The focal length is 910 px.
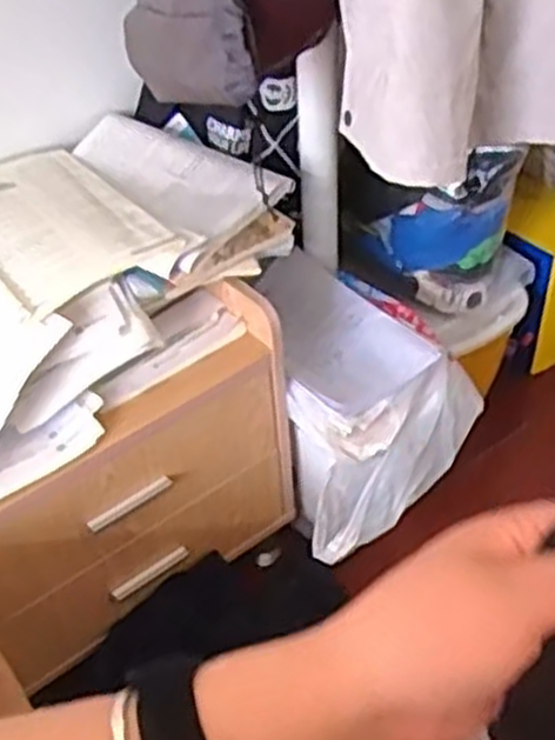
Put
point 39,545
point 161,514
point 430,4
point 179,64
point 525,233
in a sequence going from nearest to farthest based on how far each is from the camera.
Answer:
point 430,4, point 179,64, point 39,545, point 161,514, point 525,233

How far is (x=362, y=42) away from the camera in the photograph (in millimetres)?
884

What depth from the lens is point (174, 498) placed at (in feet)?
3.781

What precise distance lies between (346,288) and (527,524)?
3.429 feet

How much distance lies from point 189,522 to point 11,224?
43.9 centimetres

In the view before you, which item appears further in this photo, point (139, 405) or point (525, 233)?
point (525, 233)

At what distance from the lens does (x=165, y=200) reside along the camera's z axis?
116.0 cm

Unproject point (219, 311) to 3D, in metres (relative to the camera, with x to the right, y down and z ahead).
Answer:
(-0.073, -0.071, 1.133)

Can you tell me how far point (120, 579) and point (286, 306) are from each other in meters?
0.455

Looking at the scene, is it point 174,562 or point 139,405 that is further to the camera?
point 174,562

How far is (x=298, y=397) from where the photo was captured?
3.825ft

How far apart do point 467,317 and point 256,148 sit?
1.414ft

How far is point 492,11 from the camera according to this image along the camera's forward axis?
0.912m

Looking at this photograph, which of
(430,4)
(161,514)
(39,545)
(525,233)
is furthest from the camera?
(525,233)

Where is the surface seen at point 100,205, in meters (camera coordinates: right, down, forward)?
(-0.209, -0.192, 1.091)

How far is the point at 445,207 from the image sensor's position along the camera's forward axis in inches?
53.20

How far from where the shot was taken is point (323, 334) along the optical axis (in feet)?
4.212

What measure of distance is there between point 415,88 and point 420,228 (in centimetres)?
57.2

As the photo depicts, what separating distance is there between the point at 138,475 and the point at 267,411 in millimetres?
189

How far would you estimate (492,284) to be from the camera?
145.7 centimetres

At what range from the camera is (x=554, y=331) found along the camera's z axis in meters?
1.635

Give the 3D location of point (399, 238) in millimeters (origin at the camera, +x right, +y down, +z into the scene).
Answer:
(182, -196, 1416)

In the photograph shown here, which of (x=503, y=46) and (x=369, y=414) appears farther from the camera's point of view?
(x=369, y=414)
